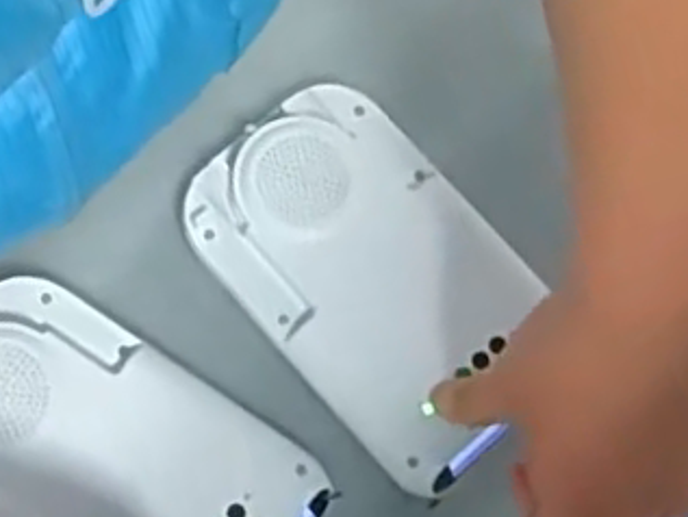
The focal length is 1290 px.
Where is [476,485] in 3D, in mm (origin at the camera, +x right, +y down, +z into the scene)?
(49, 85, 492)

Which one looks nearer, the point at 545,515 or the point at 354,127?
the point at 545,515

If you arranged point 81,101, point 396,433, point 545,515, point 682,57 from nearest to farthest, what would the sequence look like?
point 682,57 → point 81,101 → point 545,515 → point 396,433

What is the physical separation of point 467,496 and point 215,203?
5.76 inches

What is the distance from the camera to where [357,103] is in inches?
20.57

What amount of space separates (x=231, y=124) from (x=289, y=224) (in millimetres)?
54

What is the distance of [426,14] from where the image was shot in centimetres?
54.7

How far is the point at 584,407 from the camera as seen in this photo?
15.60 inches

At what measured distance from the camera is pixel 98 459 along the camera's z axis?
1.525 ft

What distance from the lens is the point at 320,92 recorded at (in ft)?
1.72

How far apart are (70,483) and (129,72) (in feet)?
0.52

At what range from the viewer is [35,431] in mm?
464

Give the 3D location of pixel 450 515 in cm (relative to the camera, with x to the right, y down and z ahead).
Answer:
(3.9, 9.6, 49.2)

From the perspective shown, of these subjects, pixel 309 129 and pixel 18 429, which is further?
pixel 309 129

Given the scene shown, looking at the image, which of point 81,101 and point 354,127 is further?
point 354,127

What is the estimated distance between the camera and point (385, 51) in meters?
0.54

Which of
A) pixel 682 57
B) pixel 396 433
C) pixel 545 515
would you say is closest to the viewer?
pixel 682 57

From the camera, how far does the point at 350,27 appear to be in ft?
1.78

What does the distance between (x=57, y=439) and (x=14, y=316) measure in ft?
0.17

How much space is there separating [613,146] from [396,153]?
0.18m

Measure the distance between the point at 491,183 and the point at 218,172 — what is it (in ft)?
0.36

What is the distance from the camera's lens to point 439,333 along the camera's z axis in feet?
1.62

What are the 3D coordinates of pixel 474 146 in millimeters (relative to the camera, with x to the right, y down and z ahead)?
(53, -46, 533)
